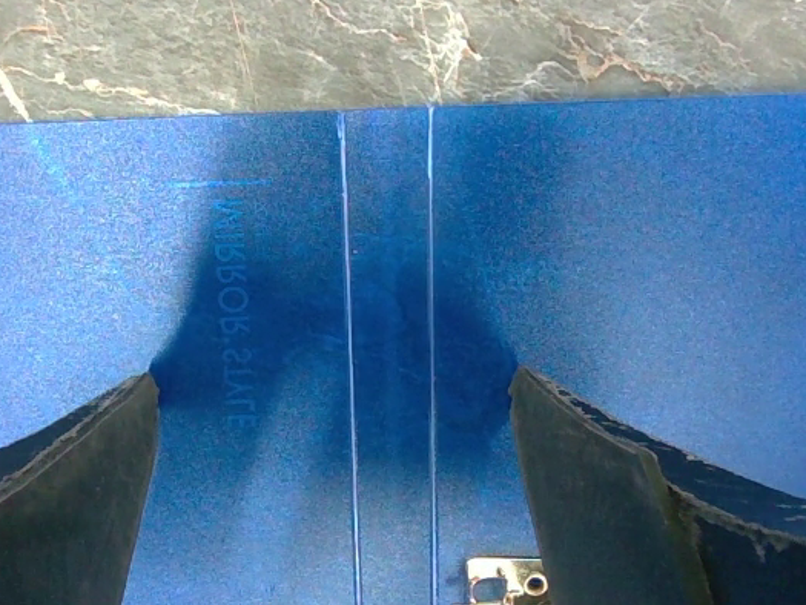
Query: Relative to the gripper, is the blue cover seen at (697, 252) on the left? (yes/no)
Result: No
